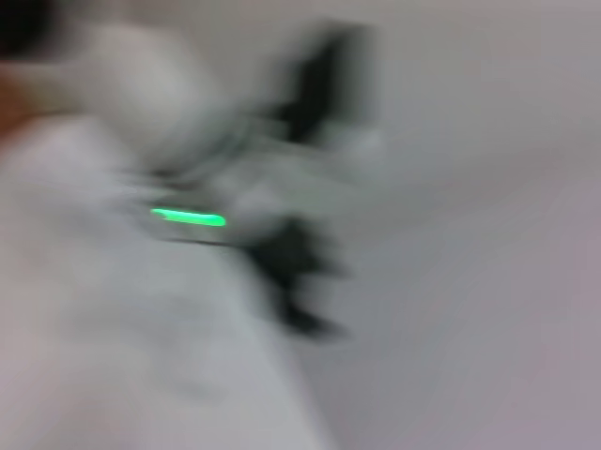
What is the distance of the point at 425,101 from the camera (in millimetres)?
821

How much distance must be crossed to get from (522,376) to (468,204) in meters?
0.24

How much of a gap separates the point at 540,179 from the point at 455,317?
0.22 m

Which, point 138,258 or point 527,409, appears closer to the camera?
point 138,258

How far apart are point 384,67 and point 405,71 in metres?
0.03

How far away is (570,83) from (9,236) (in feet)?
2.37

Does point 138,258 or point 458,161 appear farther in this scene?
point 458,161

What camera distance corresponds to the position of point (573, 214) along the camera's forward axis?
77.3 centimetres

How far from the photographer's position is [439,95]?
2.682ft

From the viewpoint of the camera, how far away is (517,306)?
754mm

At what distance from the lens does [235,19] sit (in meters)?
0.86

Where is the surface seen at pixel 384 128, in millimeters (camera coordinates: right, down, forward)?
(113, -142, 829)

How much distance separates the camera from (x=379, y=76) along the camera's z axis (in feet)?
2.73

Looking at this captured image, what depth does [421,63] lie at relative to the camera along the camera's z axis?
0.82 meters

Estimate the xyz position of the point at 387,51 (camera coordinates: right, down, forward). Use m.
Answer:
(0.117, -0.255, 0.831)

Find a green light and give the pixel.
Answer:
(188,217)

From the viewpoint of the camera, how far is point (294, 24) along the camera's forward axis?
0.85 m
